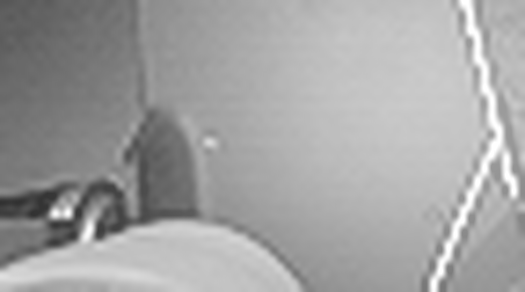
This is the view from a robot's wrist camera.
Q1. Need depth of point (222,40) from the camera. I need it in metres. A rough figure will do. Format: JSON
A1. {"estimate_m": 0.47}

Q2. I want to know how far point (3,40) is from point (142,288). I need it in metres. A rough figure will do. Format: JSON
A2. {"estimate_m": 0.50}

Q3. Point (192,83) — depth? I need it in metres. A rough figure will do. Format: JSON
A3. {"estimate_m": 0.47}

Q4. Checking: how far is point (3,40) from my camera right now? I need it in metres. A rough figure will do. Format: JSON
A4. {"estimate_m": 0.58}

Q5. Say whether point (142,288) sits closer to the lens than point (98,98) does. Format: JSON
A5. {"estimate": true}

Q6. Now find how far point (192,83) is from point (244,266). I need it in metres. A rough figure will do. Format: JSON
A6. {"estimate_m": 0.33}

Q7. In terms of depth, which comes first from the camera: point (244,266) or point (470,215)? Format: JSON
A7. {"estimate": "point (244,266)"}

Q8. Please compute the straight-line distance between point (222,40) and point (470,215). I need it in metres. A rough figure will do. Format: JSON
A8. {"estimate_m": 0.20}

